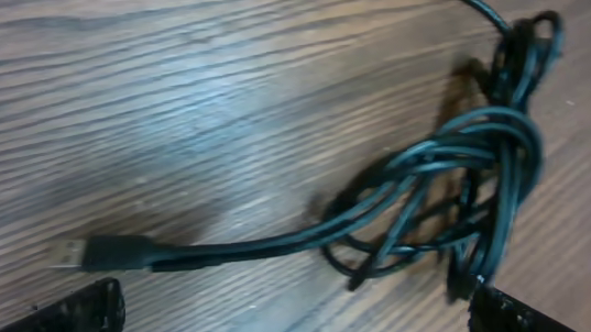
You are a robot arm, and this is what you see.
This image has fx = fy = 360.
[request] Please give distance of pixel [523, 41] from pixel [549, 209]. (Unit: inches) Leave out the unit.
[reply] 5.0
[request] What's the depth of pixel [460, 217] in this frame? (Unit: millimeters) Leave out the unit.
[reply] 207
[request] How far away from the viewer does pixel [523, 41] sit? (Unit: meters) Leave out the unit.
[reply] 0.184
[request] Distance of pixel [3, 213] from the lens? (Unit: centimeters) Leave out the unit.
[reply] 14.6
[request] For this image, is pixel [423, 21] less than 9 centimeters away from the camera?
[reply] No.
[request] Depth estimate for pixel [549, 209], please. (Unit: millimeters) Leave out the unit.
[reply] 243
